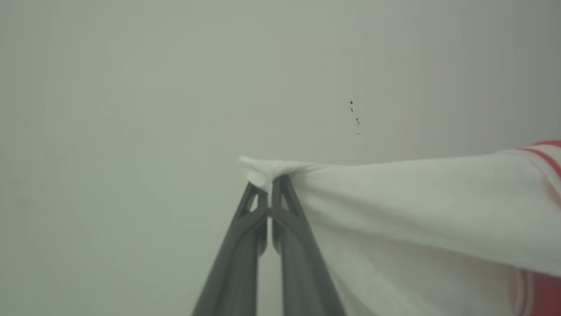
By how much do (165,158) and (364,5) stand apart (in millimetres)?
370

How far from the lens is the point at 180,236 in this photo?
14.97 inches

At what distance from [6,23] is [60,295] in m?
0.472

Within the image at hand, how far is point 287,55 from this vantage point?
376mm

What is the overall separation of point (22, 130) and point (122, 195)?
0.204 meters

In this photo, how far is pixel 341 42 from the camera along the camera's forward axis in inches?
14.70

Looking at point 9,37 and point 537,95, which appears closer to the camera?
point 537,95

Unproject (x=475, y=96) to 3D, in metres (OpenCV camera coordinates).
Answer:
(0.283, -0.089, 0.366)

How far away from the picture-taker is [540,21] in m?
0.363

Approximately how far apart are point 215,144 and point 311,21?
230 millimetres

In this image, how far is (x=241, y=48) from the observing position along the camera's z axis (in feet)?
1.239

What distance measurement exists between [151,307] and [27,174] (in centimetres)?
28.9

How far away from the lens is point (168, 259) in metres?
0.381

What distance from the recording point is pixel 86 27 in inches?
15.17

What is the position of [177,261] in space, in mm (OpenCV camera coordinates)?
(-155, 155, 381)

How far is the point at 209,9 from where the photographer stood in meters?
0.378

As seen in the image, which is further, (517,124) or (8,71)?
(8,71)

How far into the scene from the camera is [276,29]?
0.376m

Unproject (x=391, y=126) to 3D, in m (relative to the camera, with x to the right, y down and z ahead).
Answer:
(0.159, -0.045, 0.371)

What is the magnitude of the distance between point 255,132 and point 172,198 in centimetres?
15.9
